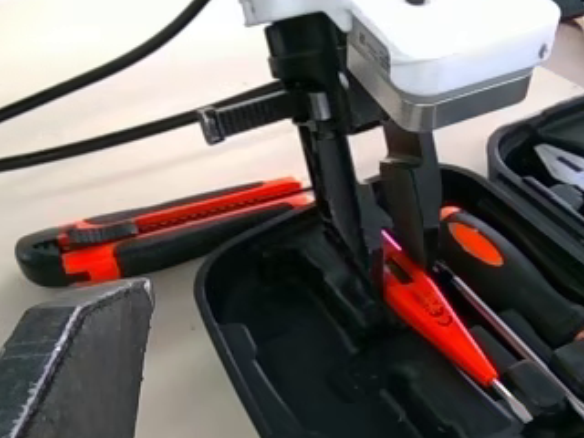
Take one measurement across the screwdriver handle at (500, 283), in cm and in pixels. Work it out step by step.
Actual size: about 2.3 cm
Edge pixels: (485, 301), (526, 257)
Size in the image = sqrt((526 - 485)^2 + (301 - 257)^2) = 60 px
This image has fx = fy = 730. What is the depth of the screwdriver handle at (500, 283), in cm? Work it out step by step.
Depth = focal length * actual size / size in the image = 730 * 2.3 / 60 = 28.0 cm
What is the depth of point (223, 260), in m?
0.286
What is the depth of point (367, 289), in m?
0.271
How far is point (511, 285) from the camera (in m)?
0.267
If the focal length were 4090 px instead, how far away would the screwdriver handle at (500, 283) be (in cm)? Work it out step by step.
Depth = focal length * actual size / size in the image = 4090 * 2.3 / 60 = 156.8 cm
